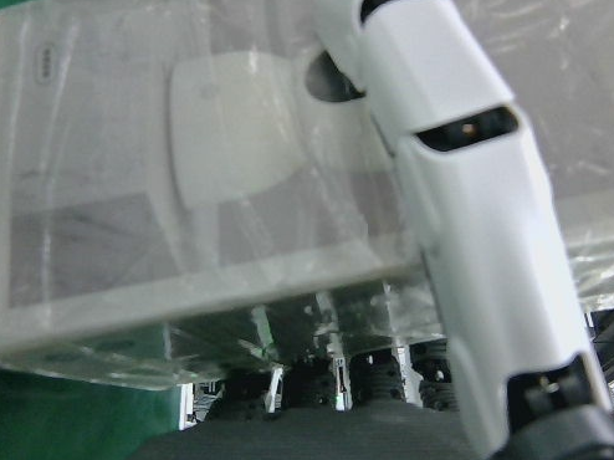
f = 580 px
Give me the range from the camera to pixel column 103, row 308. 3.8 in
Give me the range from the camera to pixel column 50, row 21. 4.8 in
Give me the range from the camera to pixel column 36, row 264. 4.0 in
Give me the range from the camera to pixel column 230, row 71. 4.3 in
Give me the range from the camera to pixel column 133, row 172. 4.1 in
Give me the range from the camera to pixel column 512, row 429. 2.9 in
